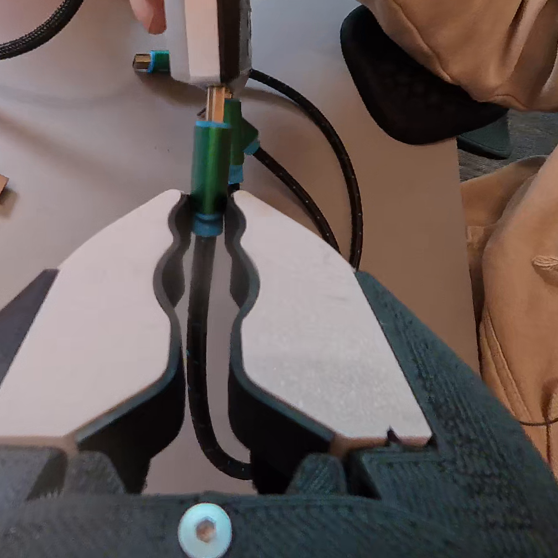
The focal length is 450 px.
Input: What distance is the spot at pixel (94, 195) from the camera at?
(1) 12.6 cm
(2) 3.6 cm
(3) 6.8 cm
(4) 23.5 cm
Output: (4) 23.5 cm
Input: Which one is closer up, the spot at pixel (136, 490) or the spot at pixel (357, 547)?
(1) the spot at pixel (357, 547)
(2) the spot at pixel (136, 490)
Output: (1) the spot at pixel (357, 547)
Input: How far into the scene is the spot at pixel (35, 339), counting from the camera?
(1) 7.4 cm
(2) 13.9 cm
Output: (1) 7.4 cm
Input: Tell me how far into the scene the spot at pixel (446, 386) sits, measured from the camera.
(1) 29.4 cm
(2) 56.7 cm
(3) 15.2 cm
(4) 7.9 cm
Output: (4) 7.9 cm
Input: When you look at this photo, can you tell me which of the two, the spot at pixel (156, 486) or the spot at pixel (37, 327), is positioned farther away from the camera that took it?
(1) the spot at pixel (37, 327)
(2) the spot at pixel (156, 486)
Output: (2) the spot at pixel (156, 486)
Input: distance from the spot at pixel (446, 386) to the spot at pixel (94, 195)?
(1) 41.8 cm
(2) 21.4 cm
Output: (2) 21.4 cm
